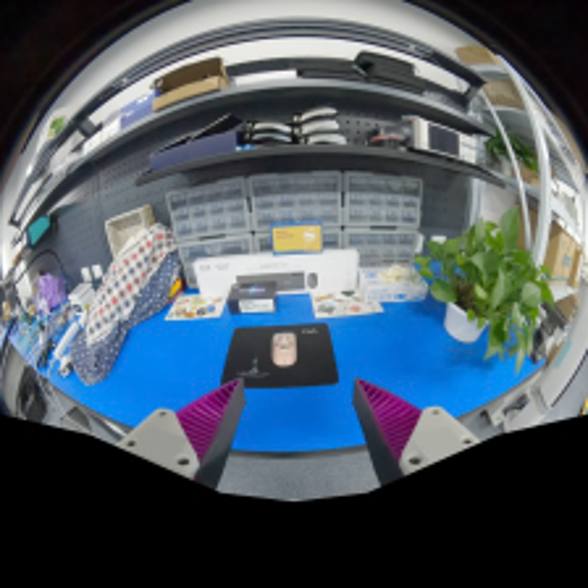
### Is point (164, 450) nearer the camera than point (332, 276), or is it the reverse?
point (164, 450)

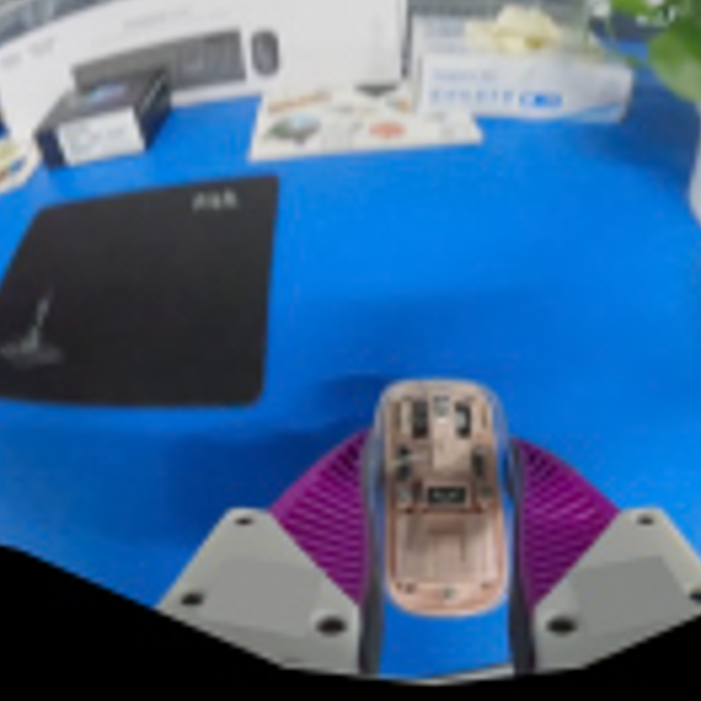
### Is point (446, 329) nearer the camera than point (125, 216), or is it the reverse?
point (446, 329)

